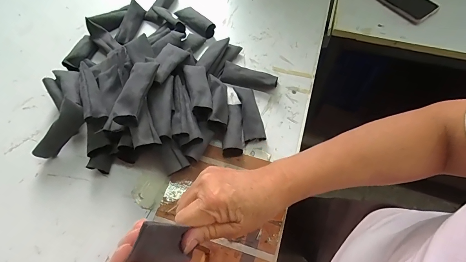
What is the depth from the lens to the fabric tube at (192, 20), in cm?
59.2
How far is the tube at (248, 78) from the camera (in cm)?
52.0
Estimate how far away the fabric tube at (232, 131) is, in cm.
46.3
